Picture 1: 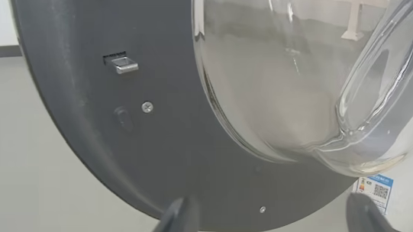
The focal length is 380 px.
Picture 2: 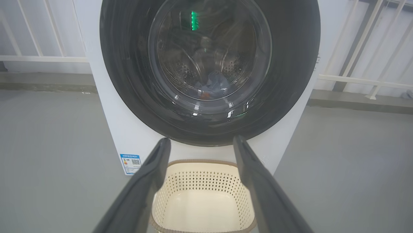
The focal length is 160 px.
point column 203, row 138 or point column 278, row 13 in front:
point column 278, row 13
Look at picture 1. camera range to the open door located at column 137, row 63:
216 mm
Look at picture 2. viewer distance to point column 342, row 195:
565 mm
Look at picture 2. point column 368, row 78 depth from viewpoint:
1303 mm
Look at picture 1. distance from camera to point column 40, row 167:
989 mm
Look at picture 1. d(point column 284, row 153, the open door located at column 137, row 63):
149 mm
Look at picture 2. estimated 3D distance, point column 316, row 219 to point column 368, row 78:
1492 mm
